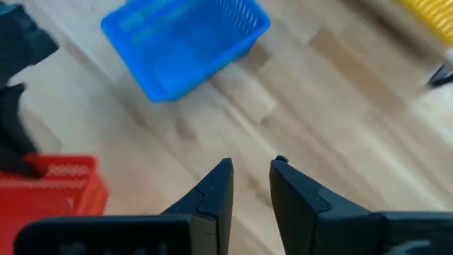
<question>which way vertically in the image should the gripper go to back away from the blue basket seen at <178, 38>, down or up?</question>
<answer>Down.</answer>
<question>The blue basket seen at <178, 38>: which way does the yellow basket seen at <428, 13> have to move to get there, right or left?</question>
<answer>Left.</answer>
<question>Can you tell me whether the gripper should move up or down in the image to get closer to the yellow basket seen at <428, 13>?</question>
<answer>Up.</answer>
